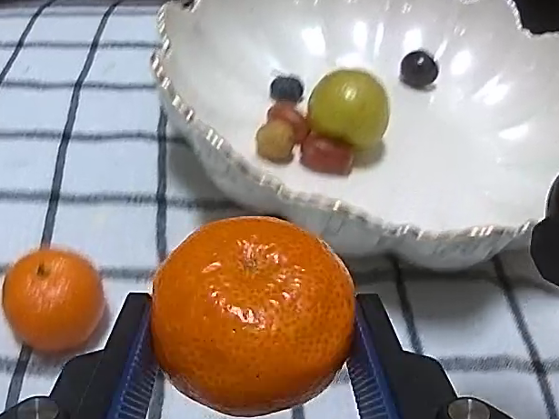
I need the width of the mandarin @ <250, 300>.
4.0 cm.
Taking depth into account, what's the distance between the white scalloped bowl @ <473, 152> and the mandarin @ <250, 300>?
28.5 cm.
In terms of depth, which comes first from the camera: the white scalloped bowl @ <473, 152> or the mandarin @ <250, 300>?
The mandarin.
